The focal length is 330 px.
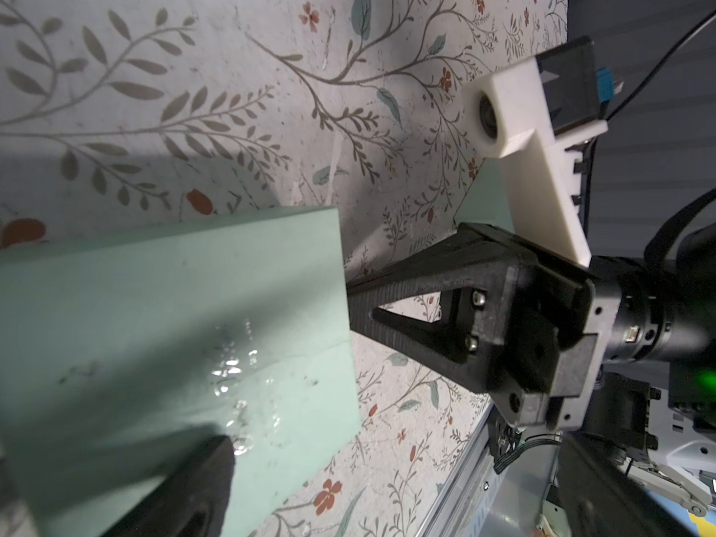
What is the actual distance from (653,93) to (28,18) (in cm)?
67.8

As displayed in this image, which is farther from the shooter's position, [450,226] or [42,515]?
[450,226]

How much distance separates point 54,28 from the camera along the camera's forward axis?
9.4 cm

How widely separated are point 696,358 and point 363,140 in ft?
0.675

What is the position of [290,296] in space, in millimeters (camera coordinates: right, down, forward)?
(-22, 9, 112)

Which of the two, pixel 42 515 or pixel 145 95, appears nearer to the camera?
pixel 42 515

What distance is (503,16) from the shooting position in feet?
0.982

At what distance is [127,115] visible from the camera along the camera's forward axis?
0.352ft

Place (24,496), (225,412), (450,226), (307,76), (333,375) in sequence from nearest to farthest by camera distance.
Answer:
(24,496) < (225,412) < (333,375) < (307,76) < (450,226)

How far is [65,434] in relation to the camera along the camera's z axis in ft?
0.250

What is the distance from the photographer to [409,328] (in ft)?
0.513

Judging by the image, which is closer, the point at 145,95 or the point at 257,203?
the point at 145,95

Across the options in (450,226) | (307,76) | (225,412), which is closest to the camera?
(225,412)

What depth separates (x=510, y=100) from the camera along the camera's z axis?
0.114m

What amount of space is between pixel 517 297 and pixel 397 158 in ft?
0.367

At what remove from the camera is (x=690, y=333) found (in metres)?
0.142

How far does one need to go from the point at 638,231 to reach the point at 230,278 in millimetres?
678

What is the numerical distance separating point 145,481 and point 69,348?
0.121ft

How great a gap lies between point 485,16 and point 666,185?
44.3cm

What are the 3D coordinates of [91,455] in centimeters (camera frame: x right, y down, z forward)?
(-5.8, 3.8, 7.9)

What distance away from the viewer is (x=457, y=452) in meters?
0.312

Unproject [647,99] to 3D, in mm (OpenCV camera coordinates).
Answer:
(452, -247, 463)

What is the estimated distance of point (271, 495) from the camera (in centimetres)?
11.6
